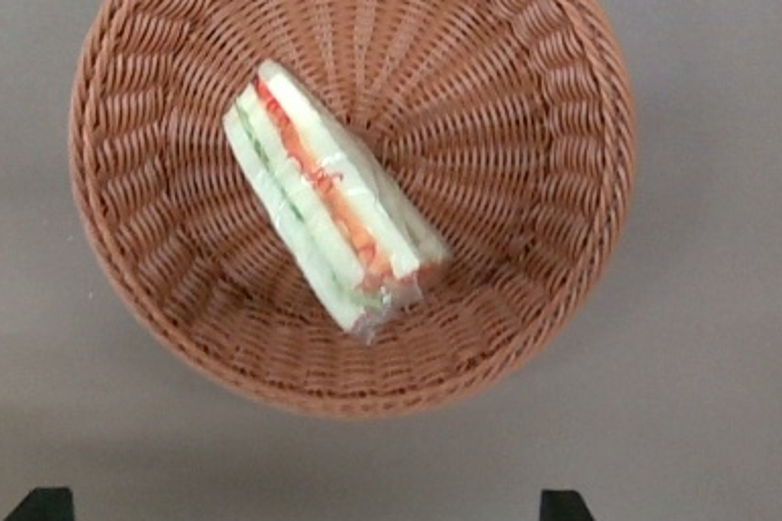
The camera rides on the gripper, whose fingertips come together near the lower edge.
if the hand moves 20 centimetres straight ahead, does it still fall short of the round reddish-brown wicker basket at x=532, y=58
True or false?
true

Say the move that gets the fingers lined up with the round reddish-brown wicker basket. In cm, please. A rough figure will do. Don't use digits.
ten centimetres to the right; eleven centimetres up

